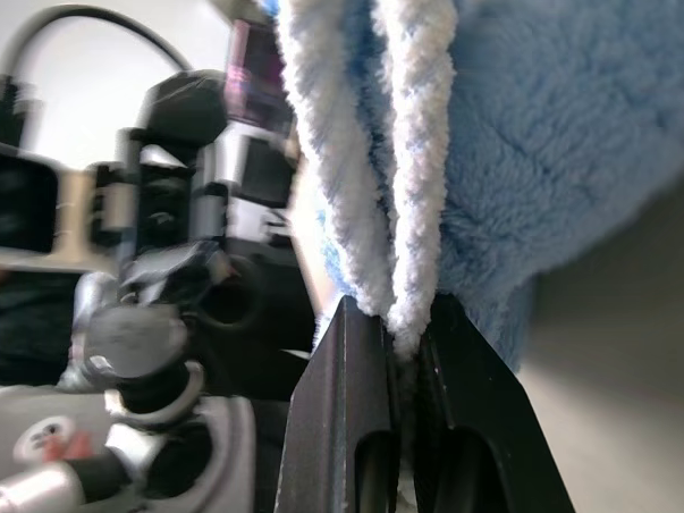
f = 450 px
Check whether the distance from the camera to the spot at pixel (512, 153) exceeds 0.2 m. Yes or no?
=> No.
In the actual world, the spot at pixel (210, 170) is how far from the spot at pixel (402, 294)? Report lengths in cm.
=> 16 cm.
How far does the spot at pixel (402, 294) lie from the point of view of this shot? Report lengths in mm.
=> 67 mm.
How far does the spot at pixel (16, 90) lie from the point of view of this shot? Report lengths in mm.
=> 191 mm.
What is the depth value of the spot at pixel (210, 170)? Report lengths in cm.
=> 20 cm.
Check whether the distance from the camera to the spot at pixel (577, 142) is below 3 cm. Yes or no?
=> No.
